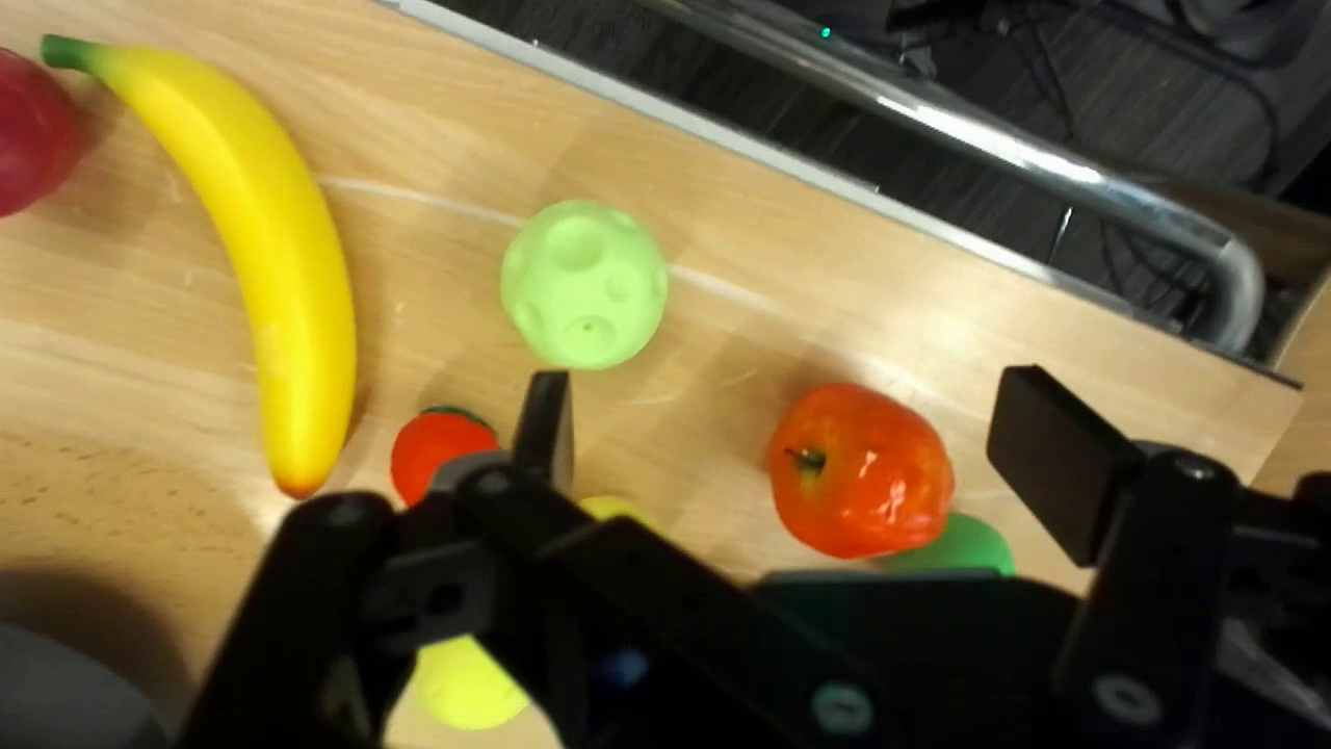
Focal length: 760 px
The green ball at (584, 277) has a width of 66 millimetres.
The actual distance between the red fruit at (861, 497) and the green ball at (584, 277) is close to 146 millimetres.
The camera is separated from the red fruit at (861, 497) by 318 millimetres.
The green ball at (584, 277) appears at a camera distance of 283 millimetres.
